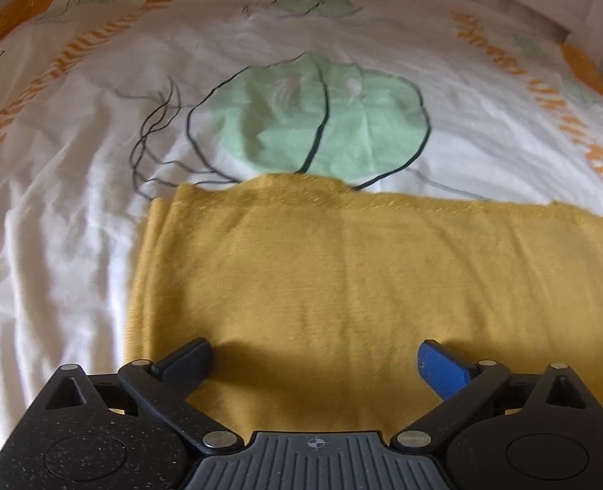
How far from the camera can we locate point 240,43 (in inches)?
15.92

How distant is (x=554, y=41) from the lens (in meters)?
0.686

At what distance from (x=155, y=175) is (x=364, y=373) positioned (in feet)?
0.637

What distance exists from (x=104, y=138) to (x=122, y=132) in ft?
0.058

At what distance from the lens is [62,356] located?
5.10 inches

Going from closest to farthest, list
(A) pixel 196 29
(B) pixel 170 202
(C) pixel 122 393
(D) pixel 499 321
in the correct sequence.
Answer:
(C) pixel 122 393 < (D) pixel 499 321 < (B) pixel 170 202 < (A) pixel 196 29

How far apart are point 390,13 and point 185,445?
2.664 ft

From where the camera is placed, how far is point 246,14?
51.8 cm

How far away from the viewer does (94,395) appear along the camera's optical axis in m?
0.068

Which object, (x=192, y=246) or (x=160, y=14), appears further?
(x=160, y=14)

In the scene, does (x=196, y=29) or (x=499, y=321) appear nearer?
(x=499, y=321)

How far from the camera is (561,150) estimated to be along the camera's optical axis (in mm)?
303

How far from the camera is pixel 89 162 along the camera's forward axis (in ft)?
0.726

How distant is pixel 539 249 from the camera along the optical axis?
0.184 meters

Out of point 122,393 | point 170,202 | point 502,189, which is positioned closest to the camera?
point 122,393

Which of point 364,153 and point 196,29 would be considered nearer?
point 364,153

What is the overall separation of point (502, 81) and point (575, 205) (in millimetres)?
321

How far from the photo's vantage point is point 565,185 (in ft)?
0.833

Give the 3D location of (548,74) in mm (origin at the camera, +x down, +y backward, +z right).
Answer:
(-405, -513, 552)

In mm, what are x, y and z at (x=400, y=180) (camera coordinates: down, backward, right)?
(-48, -230, 72)

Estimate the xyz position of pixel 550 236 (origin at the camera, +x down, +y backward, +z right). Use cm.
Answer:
(-1.0, -19.4, 18.5)

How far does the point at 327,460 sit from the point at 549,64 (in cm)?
100.2

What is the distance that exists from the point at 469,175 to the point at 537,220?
0.218 feet
